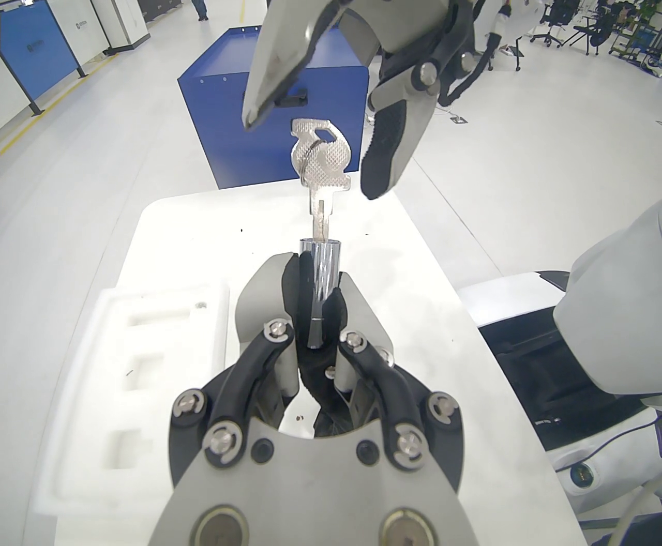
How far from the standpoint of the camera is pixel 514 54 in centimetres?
338.4

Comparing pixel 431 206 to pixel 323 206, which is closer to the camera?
pixel 323 206

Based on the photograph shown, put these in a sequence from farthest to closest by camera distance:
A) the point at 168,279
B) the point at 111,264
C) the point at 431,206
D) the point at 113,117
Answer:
the point at 113,117
the point at 431,206
the point at 111,264
the point at 168,279

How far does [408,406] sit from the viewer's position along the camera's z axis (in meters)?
0.067

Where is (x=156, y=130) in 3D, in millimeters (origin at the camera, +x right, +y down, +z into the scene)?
(-1464, -1352, 2173)

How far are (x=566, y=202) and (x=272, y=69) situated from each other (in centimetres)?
219.8

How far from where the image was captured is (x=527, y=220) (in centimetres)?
140.0

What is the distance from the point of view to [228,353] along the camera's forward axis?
1.204 feet

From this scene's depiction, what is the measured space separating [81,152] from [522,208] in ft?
11.316

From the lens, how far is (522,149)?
1854mm

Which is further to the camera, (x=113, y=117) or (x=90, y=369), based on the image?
(x=113, y=117)

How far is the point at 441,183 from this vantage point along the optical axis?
160.8cm

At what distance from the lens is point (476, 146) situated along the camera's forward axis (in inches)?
74.00

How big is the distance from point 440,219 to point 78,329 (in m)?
1.920

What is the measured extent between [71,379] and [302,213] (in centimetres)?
47.5

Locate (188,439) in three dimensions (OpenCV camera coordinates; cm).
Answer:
(-3.4, 4.2, 6.2)

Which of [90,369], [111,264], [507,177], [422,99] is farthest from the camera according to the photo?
[507,177]

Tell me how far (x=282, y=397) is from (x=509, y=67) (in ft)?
16.244

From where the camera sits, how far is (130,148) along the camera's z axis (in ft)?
6.583

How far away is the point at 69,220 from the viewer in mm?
1500

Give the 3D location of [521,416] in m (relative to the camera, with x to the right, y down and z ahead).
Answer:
(0.265, 0.179, 0.302)

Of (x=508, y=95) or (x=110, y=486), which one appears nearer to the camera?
(x=110, y=486)

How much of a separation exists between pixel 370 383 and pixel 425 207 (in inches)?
63.43
